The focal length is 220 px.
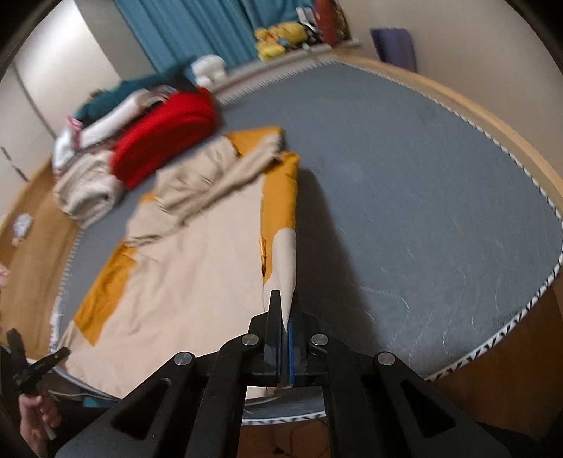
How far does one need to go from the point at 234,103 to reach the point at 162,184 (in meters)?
0.798

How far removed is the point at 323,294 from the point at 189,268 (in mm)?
269

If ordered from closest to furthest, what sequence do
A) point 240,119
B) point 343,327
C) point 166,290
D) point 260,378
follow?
point 260,378 < point 343,327 < point 166,290 < point 240,119

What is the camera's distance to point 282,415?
0.717 feet

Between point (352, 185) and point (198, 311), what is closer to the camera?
point (198, 311)

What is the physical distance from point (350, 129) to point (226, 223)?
1.318ft

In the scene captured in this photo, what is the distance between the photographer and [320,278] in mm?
321

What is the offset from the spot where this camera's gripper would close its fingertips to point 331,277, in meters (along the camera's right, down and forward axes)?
(0.072, 0.022, 0.186)

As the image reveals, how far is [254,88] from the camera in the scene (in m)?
1.112

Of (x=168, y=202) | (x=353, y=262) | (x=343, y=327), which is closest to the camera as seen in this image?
(x=343, y=327)

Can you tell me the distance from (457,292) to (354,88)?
0.801 metres

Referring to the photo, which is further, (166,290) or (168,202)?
(168,202)

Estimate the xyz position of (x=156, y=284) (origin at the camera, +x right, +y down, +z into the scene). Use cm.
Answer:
(-27.8, 10.3, 41.2)

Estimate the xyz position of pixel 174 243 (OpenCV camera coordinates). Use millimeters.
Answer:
(-259, 13, 474)

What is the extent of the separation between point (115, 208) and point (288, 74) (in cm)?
128.0

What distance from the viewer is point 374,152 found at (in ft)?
1.416

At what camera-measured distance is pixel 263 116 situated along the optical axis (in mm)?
759

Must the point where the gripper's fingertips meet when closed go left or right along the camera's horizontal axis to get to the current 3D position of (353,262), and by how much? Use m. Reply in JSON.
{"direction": "right", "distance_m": 0.106}

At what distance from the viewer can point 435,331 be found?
214 millimetres

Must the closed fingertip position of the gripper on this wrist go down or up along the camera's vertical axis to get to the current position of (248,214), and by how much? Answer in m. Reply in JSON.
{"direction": "up", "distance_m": 0.083}

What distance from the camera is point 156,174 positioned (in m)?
0.881

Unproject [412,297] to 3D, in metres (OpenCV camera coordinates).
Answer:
(0.179, 0.081, 0.252)

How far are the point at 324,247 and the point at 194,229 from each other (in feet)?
0.995

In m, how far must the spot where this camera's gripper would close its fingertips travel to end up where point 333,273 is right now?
0.203

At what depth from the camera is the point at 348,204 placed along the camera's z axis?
0.379 meters

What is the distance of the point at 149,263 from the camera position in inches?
18.24
